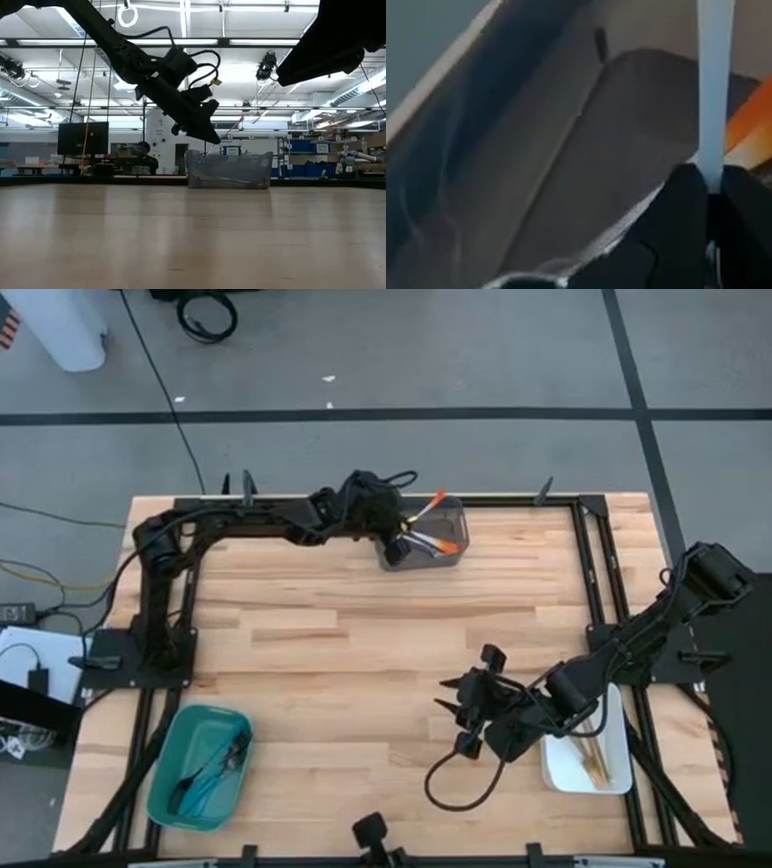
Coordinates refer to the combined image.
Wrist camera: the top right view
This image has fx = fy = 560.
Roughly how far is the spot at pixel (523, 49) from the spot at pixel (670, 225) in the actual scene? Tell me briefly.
Roughly 17.9 cm.
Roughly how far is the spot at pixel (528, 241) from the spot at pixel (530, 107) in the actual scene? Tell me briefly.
Roughly 5.9 cm.
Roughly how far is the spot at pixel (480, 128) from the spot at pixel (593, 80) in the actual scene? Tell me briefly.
Roughly 5.1 cm.
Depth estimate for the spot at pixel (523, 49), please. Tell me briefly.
Depth: 24.5 cm.
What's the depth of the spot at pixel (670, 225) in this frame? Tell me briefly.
7.8 cm or so.
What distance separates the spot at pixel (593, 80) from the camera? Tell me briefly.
It's roughly 24.5 cm from the lens.
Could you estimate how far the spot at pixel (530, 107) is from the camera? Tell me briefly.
24.1 cm, roughly.
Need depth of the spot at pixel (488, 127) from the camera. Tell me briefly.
Around 23.6 cm.
